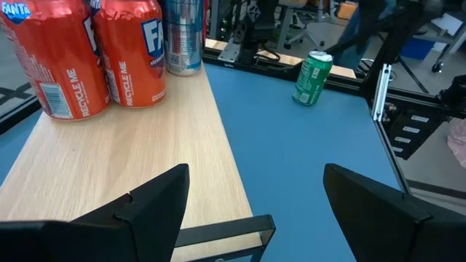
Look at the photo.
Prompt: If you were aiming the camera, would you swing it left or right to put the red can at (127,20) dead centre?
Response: Left.

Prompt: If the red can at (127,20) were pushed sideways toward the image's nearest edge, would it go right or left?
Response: Left.

